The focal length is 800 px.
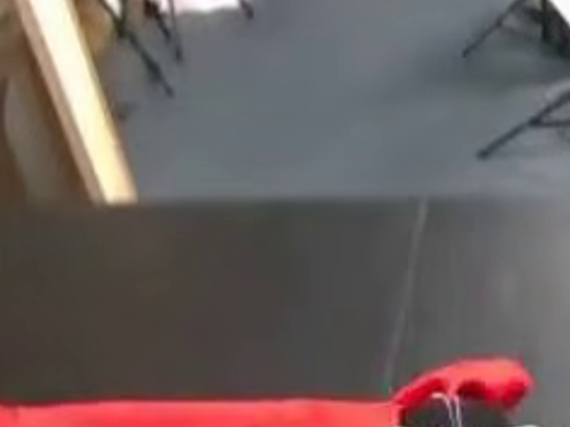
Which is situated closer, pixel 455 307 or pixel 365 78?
pixel 455 307

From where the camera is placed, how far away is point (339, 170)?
2479mm

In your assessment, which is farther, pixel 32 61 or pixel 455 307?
pixel 32 61

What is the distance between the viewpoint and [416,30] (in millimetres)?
3663

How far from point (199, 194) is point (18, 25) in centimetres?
135.3

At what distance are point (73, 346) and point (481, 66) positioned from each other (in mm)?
2873

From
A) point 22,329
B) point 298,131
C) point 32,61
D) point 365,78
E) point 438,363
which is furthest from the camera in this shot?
point 365,78

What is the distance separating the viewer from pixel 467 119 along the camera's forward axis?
8.622ft

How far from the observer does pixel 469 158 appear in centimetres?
235.6

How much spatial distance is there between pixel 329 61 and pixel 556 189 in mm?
1609

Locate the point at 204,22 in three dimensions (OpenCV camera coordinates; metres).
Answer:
(-0.415, -1.024, 4.404)

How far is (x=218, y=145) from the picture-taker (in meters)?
2.848

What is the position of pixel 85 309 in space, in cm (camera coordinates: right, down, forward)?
(-10.4, 5.2, 44.5)

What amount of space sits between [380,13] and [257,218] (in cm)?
370.5

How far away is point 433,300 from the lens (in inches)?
15.19

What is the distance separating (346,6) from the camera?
427.7 centimetres

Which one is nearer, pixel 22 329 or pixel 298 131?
pixel 22 329

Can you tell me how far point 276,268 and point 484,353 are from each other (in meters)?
0.138

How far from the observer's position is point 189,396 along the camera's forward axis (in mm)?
363

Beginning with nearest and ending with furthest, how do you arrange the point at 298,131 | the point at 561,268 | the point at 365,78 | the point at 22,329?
1. the point at 561,268
2. the point at 22,329
3. the point at 298,131
4. the point at 365,78

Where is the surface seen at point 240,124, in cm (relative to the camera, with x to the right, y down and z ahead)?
(-15.1, -32.6, 297.5)

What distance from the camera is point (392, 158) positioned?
247.2cm

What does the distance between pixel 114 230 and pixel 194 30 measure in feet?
12.790
